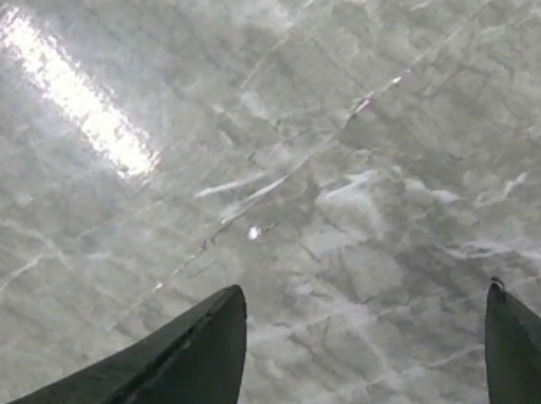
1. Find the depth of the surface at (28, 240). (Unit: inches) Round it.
10 in.
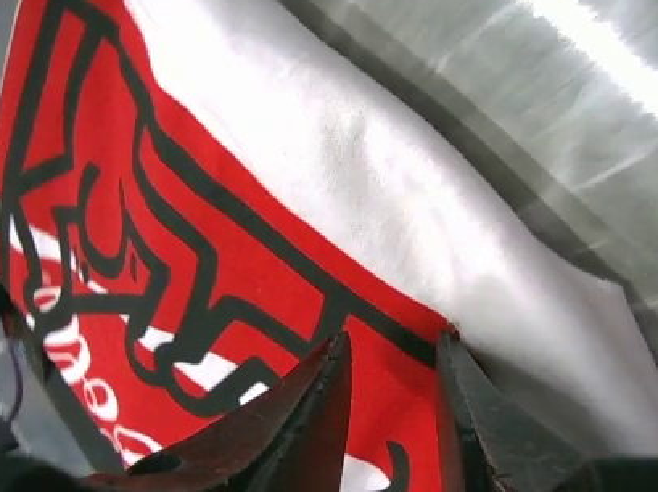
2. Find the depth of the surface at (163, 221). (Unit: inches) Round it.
8 in.
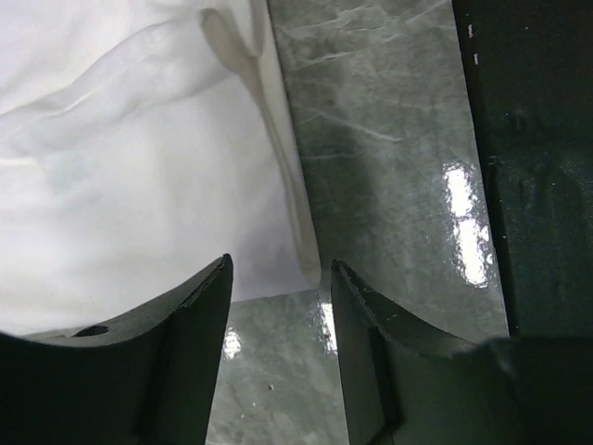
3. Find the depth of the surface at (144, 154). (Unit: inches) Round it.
7 in.
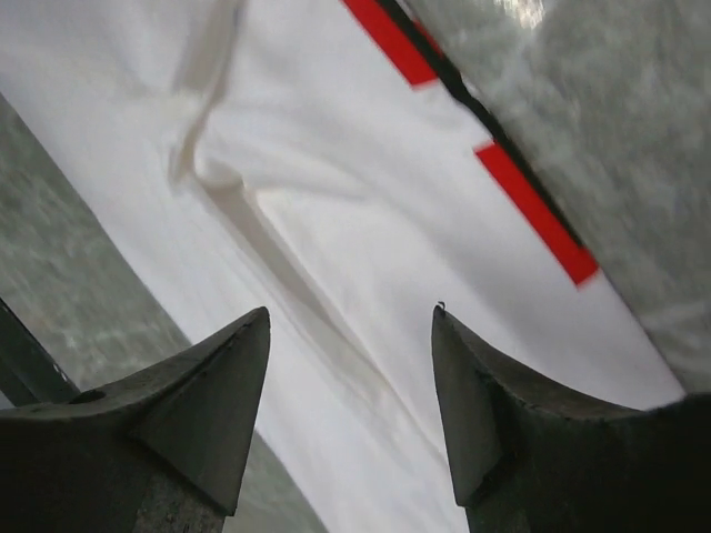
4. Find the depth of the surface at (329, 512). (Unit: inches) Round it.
12 in.
